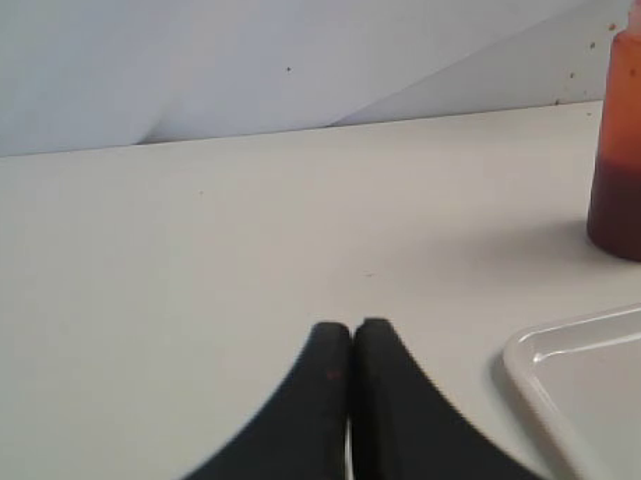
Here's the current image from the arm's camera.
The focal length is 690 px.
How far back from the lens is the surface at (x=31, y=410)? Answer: About 15.6 in.
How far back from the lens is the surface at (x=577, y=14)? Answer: About 26.9 in.
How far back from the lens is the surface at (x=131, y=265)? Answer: About 20.4 in.
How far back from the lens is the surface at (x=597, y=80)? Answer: About 28.6 in.
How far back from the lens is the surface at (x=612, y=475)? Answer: About 12.8 in.
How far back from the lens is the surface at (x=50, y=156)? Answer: About 27.8 in.
